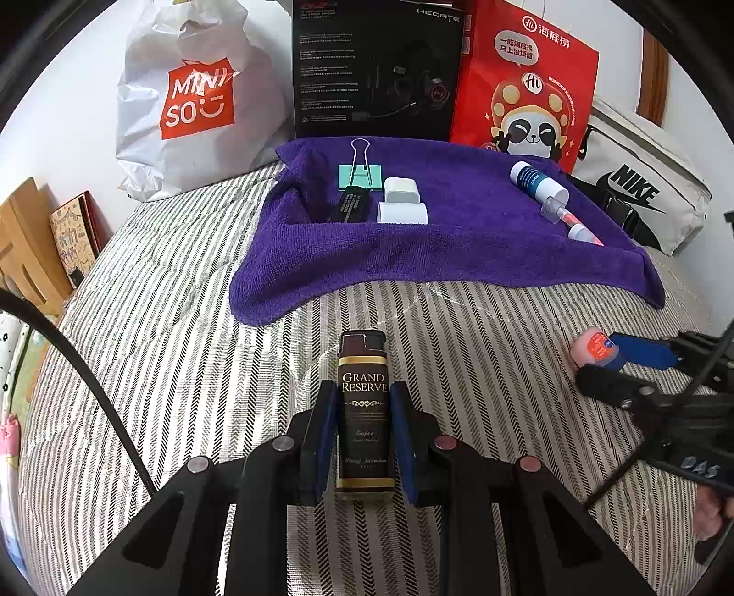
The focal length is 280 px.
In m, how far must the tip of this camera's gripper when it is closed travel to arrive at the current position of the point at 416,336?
0.043

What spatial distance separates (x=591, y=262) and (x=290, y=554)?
0.875 ft

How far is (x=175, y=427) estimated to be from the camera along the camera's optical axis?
11.0cm

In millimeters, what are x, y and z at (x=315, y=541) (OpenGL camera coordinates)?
(-18, -88, -84)

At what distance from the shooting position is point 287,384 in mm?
131

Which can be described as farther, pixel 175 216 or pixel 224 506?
pixel 175 216

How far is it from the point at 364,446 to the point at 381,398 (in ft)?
0.072

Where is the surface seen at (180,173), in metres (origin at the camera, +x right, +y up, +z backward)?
(-0.215, 0.171, -0.249)

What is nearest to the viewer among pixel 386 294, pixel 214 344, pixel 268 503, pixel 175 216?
pixel 268 503

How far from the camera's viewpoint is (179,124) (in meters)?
0.194

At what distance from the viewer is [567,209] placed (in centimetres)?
26.8

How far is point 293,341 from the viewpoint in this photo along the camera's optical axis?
14.5cm

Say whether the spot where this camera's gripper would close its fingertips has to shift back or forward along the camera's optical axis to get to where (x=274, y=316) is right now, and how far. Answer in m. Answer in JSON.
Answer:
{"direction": "forward", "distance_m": 0.023}

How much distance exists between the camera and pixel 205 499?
54 mm

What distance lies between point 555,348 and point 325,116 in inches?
13.73

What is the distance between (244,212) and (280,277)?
0.434 ft

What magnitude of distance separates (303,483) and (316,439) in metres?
0.017

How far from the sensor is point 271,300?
15.5cm

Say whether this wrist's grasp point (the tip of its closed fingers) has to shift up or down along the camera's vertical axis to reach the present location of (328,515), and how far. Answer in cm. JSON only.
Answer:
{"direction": "down", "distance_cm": 4.4}

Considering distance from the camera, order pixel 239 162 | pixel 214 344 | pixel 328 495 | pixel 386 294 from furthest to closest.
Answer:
pixel 239 162 > pixel 386 294 > pixel 214 344 > pixel 328 495

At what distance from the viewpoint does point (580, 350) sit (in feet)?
0.428

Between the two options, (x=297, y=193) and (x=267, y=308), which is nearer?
(x=267, y=308)

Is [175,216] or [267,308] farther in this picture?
[175,216]

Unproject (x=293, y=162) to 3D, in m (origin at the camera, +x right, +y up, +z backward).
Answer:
(-0.063, 0.142, -0.225)

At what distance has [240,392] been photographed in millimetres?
126

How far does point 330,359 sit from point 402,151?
266 mm

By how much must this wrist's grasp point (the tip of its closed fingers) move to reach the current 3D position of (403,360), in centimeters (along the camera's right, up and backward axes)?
(2.1, 1.4, -0.9)
